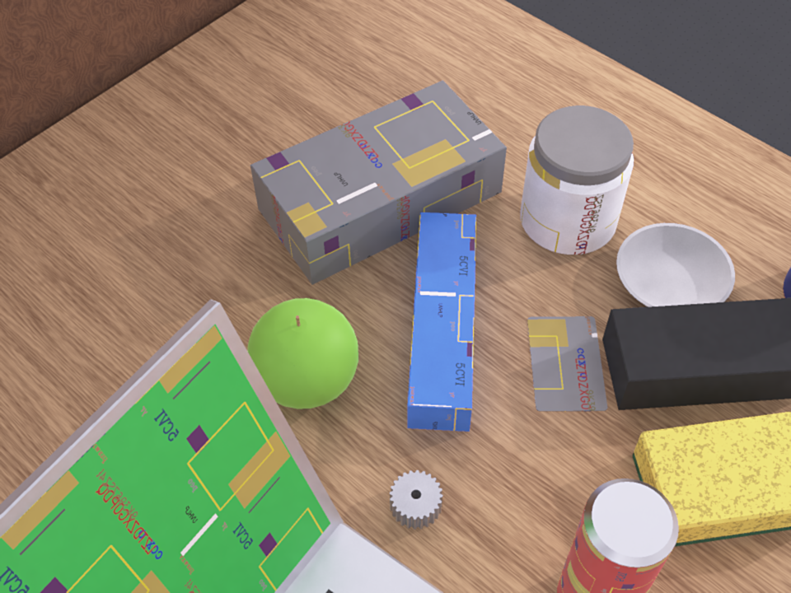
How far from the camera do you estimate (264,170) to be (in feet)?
2.694

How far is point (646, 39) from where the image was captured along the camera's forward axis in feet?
6.702

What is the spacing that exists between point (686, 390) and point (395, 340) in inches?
8.81

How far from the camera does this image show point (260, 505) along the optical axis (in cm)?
62.2

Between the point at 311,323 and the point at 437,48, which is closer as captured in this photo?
the point at 311,323

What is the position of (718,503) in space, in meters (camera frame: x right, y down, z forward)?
(0.217, 0.139, 0.672)

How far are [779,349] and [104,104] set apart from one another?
2.098 ft

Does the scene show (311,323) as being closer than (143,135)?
Yes

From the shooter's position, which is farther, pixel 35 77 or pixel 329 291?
pixel 35 77

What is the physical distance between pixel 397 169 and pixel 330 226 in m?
0.080

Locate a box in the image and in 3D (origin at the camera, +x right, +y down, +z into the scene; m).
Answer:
(377,179), at (-0.014, -0.096, 0.815)

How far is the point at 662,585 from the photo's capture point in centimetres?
67.6

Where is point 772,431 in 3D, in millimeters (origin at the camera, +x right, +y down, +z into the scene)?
(265, 95, 703)

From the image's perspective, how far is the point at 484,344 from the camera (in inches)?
31.07

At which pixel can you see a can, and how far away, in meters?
(620, 539), 0.554 meters

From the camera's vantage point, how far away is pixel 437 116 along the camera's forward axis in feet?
2.808

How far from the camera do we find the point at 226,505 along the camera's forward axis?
59.8 centimetres

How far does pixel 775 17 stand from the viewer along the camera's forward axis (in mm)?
2078

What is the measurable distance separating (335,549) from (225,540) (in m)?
0.100
